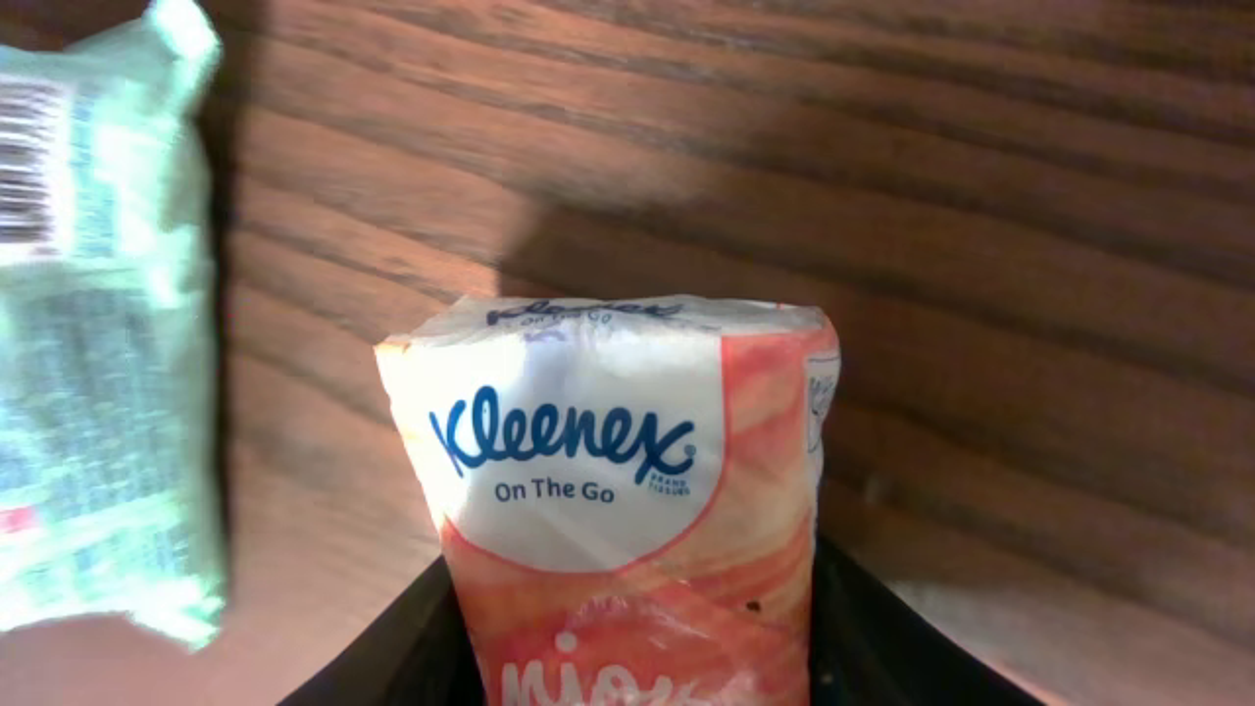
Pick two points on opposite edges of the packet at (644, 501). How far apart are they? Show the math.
Real size: about 4.5 cm
Opposite edges: (428, 501), (814, 501)
Apparent size = 814 - 428 = 386 px
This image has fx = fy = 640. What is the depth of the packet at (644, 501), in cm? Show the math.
Depth = focal length * real size / apparent size = 640 * 4.5 / 386 = 7.5 cm
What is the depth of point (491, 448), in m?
0.072
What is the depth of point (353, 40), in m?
0.098
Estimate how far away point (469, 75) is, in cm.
9.4
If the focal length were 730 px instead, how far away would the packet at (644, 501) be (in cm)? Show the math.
Depth = focal length * real size / apparent size = 730 * 4.5 / 386 = 8.5 cm
